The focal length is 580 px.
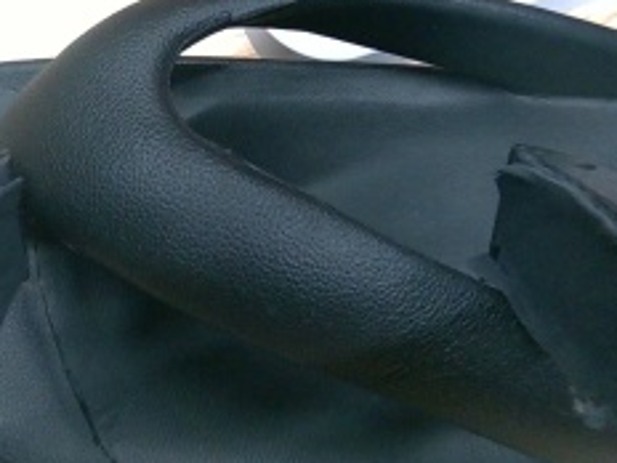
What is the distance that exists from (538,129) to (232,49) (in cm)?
8.9

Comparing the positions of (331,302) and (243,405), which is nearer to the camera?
(331,302)

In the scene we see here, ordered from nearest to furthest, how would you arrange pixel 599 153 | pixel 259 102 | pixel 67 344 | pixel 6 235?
pixel 6 235
pixel 67 344
pixel 259 102
pixel 599 153

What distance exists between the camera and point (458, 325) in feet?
0.29

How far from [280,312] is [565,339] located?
0.04 meters

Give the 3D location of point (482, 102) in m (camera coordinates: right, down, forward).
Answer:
(0.047, -0.036, 0.167)

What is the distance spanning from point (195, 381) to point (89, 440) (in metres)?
0.02

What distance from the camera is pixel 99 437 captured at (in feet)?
0.36

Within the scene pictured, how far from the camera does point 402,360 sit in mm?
89

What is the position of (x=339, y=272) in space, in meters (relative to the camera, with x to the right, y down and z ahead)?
(0.004, 0.006, 0.086)

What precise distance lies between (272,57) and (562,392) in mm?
114

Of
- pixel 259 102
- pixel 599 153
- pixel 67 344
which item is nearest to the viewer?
pixel 67 344

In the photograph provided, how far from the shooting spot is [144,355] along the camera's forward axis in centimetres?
11.8

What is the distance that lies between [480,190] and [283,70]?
61mm

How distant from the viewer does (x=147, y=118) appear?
0.290 feet

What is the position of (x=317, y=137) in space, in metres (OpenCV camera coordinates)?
(0.002, -0.025, 0.153)

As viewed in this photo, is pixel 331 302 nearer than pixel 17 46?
Yes

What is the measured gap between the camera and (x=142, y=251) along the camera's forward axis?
0.281 ft

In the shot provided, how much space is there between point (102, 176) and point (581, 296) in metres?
0.07

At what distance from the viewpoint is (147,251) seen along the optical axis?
0.09 m

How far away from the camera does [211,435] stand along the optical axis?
0.12 m

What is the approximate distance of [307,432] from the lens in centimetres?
12.2

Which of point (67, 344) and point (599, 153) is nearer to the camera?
point (67, 344)
